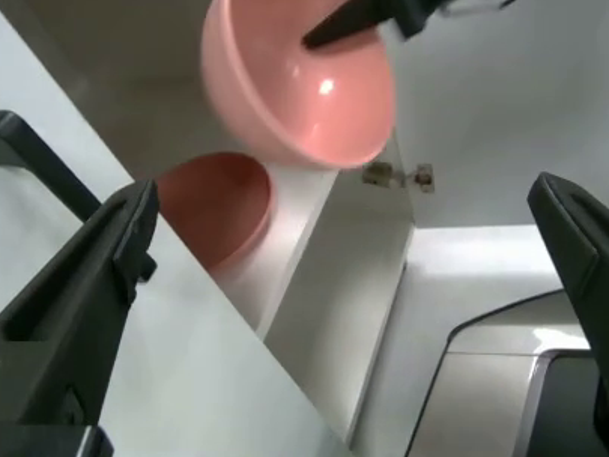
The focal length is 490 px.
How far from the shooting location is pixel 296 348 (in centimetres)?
69.8

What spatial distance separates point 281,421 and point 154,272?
0.201 meters

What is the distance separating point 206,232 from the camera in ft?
1.564

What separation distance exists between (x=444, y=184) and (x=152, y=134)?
41.1cm

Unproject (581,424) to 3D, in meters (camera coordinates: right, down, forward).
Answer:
(0.270, 0.191, 0.474)

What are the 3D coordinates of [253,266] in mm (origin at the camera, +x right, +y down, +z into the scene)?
(-46, 35, 451)

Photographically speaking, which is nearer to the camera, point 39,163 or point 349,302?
point 39,163

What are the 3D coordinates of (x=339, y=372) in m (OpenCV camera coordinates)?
(0.047, 0.195, 0.668)

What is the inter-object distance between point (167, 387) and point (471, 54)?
478 mm

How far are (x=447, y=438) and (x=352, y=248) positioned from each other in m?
0.349

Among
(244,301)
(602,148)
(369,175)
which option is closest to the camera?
(244,301)

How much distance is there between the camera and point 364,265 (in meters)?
0.765

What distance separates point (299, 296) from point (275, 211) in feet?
0.943

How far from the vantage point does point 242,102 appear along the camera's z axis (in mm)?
285

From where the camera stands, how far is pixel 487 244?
0.876m

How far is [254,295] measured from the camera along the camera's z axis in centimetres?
42.9

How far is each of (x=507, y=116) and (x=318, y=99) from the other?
0.335 meters

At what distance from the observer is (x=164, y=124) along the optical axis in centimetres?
65.5

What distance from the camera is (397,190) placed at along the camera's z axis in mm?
735

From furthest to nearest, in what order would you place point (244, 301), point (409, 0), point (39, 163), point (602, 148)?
point (602, 148) → point (244, 301) → point (409, 0) → point (39, 163)

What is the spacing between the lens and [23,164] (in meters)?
0.186

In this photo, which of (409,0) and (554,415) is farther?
(554,415)

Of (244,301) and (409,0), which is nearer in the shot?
(409,0)
